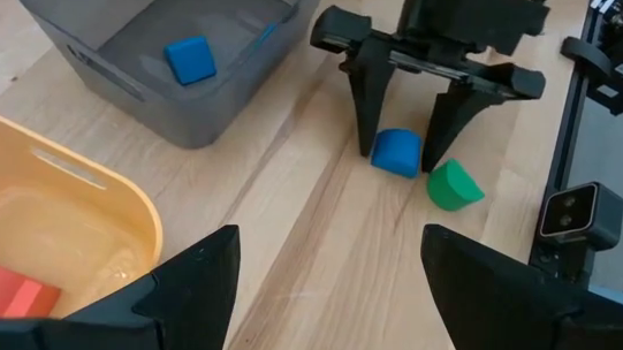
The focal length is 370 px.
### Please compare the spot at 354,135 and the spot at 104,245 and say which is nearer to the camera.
the spot at 104,245

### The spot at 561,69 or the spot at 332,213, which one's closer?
the spot at 332,213

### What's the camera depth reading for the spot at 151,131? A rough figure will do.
28 cm

